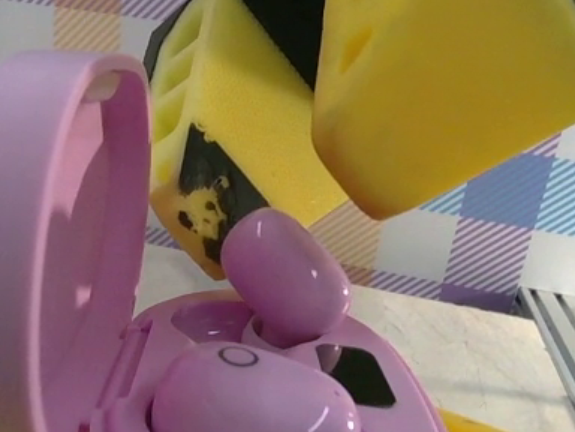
The camera defines the axes x right, y down, z forward. What's the position of the purple earbud relative to it in centimetres?
[0.2, 0.7, 8.1]
